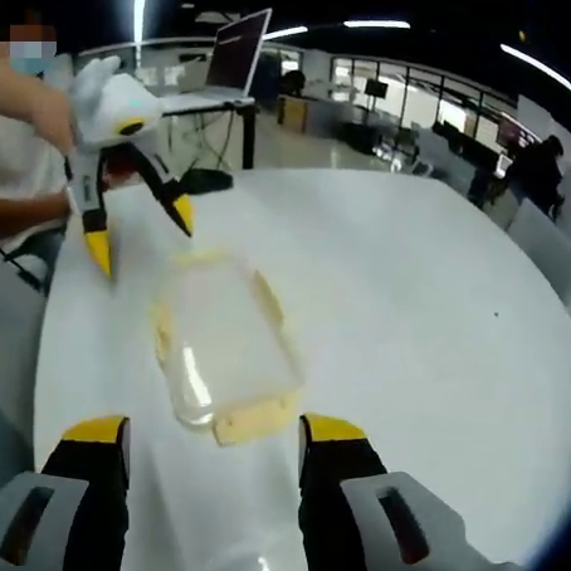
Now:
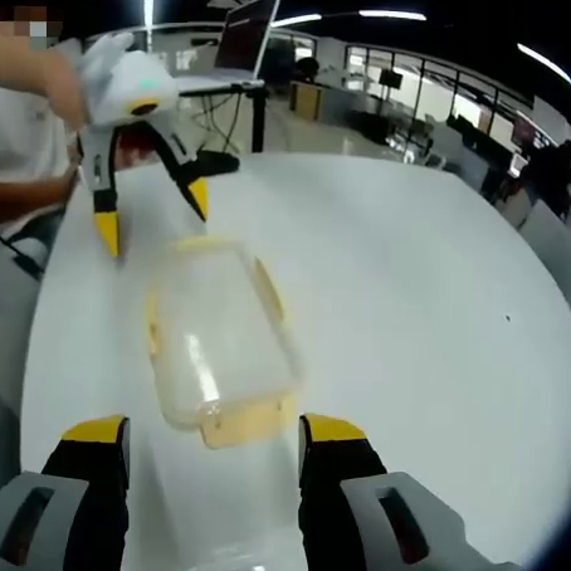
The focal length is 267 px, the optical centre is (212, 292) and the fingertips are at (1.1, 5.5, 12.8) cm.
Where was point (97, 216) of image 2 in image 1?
[88, 236]
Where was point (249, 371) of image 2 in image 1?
[253, 374]
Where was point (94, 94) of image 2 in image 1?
[85, 115]
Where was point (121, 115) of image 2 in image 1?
[109, 135]
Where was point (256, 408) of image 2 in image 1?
[261, 407]
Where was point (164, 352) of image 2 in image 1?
[172, 358]
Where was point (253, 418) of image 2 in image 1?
[259, 416]
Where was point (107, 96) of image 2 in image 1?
[97, 116]
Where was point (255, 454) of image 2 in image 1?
[263, 451]
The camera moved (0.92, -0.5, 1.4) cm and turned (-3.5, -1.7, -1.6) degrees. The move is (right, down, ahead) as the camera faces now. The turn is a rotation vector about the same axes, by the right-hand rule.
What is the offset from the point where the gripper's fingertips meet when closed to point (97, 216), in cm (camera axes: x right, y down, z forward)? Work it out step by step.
In image 1: (88, 236)
Lens distortion: too large to triangulate
Depth ≈ 22.9 cm
Right of the camera ≈ -10.9 cm
Down from the camera ≈ -7.2 cm
From the fingertips = (right, down, depth) - fingertips = (-10.9, -7.2, 22.9) - (1.1, 5.5, 12.8) = (-12.0, -12.7, 10.1) cm
Is that point where the fingertips would close? no
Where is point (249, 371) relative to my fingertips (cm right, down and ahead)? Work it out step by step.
In image 1: (253, 374)
Lens distortion: too large to triangulate
Depth ≈ 19.4 cm
Right of the camera ≈ 2.8 cm
Down from the camera ≈ 6.0 cm
From the fingertips = (right, down, depth) - fingertips = (2.8, 6.0, 19.4) - (1.1, 5.5, 12.8) = (1.7, 0.5, 6.6) cm
Is that point where the fingertips would close? no
